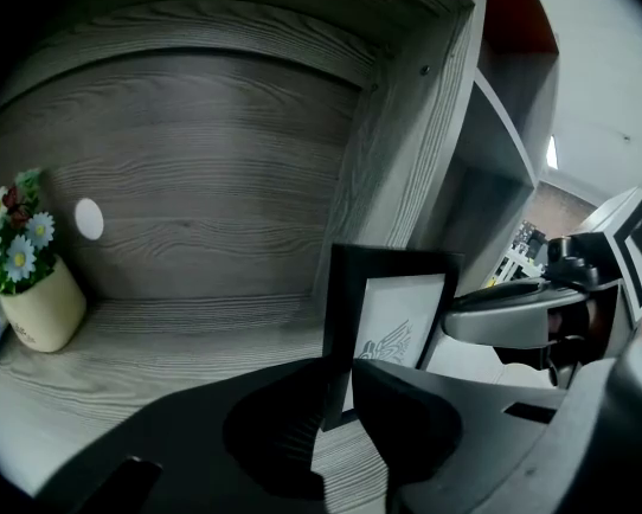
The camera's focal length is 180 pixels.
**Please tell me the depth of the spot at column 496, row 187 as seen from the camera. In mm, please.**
Approximately 210 mm.

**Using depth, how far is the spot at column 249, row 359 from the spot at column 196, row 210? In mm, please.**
Best guess: 168 mm.

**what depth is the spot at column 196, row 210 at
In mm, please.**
Roughly 174 mm.

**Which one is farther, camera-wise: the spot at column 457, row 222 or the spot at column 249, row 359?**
I'd go with the spot at column 457, row 222.

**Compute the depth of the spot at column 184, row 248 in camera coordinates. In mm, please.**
Its depth is about 187 mm.

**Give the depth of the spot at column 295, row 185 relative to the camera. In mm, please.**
Around 198 mm.

